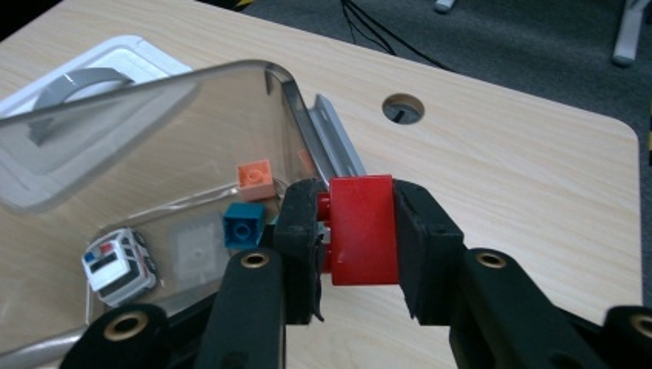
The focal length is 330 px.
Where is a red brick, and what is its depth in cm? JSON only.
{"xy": [362, 229], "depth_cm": 10.1}
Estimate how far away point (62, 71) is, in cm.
41.7
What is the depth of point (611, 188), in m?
0.33
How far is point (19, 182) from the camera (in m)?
0.25
